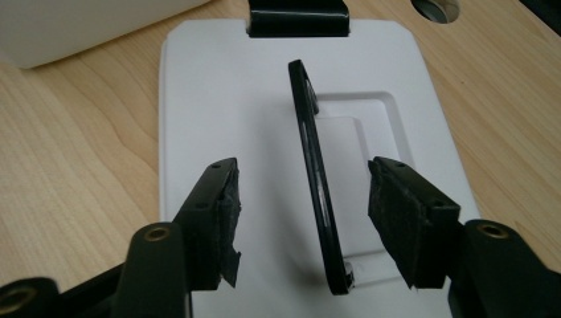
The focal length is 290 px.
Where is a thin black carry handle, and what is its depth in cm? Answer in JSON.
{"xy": [339, 278], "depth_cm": 10.8}
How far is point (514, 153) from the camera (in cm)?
22.0
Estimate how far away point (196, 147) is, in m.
0.154
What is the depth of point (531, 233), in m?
0.199
